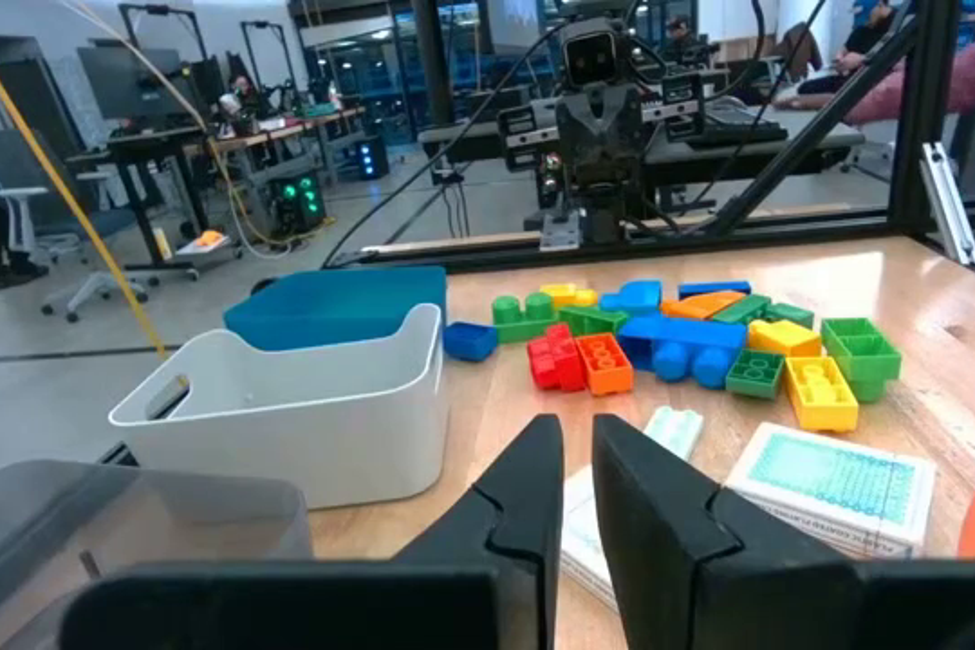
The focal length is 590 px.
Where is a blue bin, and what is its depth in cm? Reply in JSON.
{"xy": [334, 300], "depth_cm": 62.7}
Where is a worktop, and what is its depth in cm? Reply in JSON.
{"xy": [945, 343], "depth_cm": 46.0}
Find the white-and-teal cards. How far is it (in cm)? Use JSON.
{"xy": [831, 486], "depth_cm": 30.3}
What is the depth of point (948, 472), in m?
0.33
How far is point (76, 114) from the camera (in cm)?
314.2
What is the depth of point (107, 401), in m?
2.17
